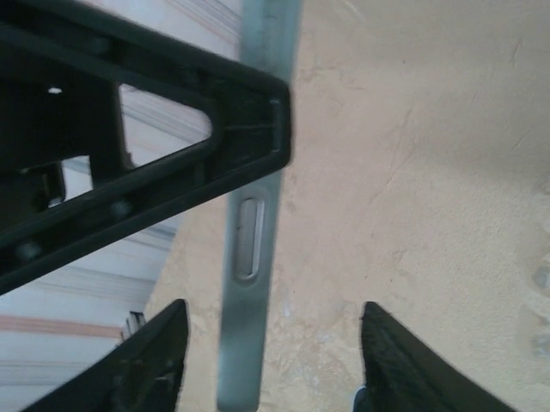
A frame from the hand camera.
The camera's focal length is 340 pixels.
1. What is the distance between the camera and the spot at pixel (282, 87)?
I'd say 9.0cm.
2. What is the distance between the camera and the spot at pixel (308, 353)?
I'd say 27.6cm.
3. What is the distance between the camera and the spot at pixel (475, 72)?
I'd say 23.2cm.
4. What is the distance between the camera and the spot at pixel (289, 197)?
I'd say 35.9cm.
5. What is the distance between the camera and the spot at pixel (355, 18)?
I'd say 36.2cm.
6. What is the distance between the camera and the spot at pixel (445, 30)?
I'd say 26.3cm.
